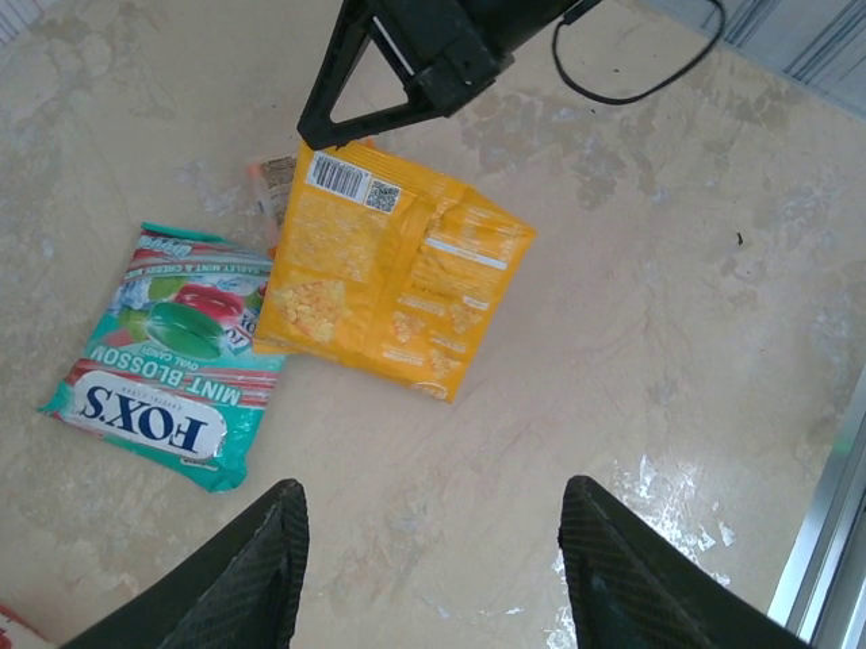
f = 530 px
### Going by the picture alone, is the yellow packet at (398, 260) up or down from the green packet at (169, 384)? One word.
up

### Looking at the picture, would you say the green packet at (169, 384) is left or right of the yellow packet at (398, 260)?
left

### Does the width of the green packet at (169, 384) fall short of 0.067 meters? Write 1 for yes and 0 for no.
0

### Would a 0.063 meters gap between the fingers be wide enough for the yellow packet at (398, 260)? Write 1 for yes and 0 for no.
0

